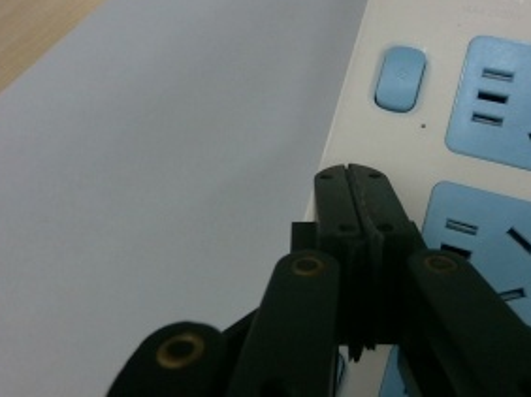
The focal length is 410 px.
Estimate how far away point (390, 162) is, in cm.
11.2
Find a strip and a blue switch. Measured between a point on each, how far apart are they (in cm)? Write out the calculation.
Strip: pixel (481, 10), depth ~ 11.5 cm
Blue switch: pixel (400, 78), depth ~ 11.4 cm
Offset in the image plane ~ 3.0 cm
Depth offset = 11.5 - 11.4 = 0.1 cm
Total distance = sqrt(offset in the image plane**2 + depth offset**2) = sqrt(3.0**2 + 0.1**2) = 3.0 cm
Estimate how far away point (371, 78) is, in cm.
11.8
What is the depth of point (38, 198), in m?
0.167
